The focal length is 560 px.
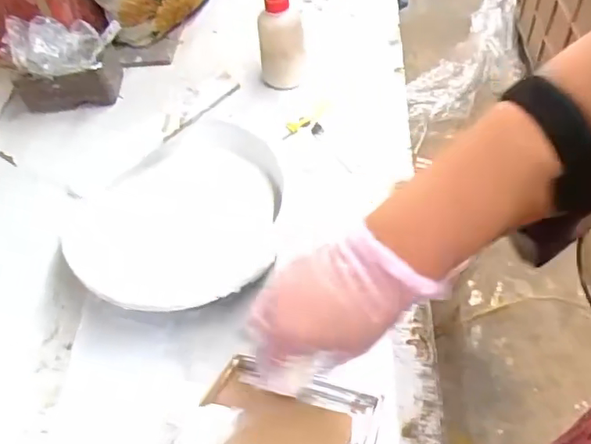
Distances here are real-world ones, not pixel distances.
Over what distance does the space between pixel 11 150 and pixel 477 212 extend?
61.3cm

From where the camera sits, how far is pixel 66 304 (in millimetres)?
571

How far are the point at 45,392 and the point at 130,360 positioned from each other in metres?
0.089

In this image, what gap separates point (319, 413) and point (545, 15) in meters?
1.424

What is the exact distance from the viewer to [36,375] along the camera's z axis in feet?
1.758

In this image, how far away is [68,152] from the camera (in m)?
0.687

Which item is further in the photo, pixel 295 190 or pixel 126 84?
pixel 126 84

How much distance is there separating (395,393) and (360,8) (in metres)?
0.579

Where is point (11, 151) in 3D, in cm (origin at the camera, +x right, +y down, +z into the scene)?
(-35.9, -8.9, 70.9)

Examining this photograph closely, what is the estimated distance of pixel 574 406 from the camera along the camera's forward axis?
1117mm

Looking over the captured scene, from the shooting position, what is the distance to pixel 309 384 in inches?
15.42

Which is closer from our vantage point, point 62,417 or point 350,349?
point 350,349

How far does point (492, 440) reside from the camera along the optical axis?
1.101m

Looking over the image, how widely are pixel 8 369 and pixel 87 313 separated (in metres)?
0.089

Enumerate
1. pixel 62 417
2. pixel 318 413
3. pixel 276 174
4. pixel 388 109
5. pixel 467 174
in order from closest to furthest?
1. pixel 467 174
2. pixel 318 413
3. pixel 62 417
4. pixel 276 174
5. pixel 388 109

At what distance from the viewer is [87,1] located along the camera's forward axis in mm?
767

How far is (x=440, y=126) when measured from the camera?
1.581 m

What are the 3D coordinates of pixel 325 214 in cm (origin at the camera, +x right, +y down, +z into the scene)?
(3.2, -0.8, 60.4)

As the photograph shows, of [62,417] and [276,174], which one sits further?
[276,174]

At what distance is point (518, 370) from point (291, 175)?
783 mm

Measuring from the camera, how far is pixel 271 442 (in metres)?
0.343

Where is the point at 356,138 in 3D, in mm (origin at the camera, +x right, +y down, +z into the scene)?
(73, -99, 666)

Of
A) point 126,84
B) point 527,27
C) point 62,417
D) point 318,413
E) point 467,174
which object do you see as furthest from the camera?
point 527,27
